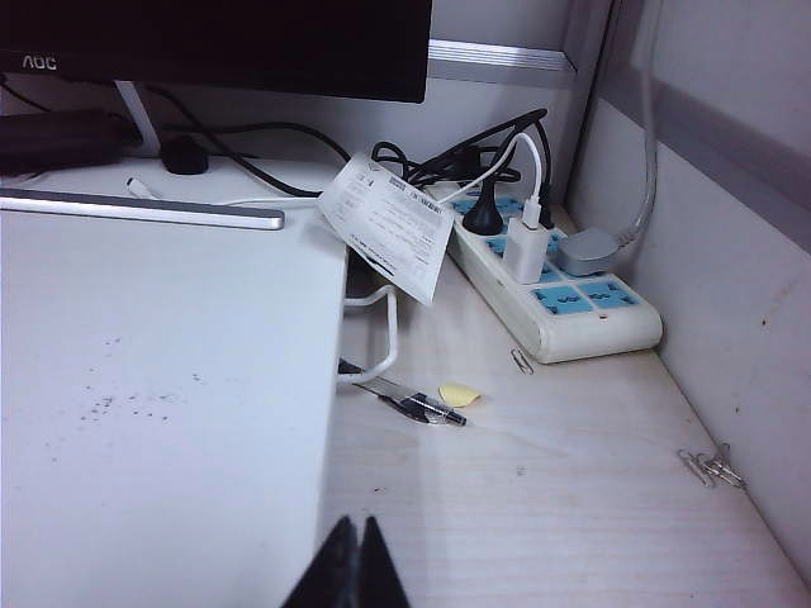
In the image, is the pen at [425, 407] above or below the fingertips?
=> In the image, the pen at [425, 407] is above the fingertips.
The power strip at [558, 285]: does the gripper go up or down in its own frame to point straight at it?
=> Shift down.
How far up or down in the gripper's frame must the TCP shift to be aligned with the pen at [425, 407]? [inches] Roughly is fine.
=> It's 6 in down.
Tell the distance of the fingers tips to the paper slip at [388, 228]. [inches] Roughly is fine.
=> The paper slip at [388, 228] is 14 in away.
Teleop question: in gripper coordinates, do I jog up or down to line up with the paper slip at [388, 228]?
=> Move the gripper down.
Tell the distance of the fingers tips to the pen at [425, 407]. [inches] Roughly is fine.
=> The pen at [425, 407] is 10 in away.
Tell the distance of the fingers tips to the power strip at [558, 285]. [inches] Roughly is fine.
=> The power strip at [558, 285] is 14 in away.
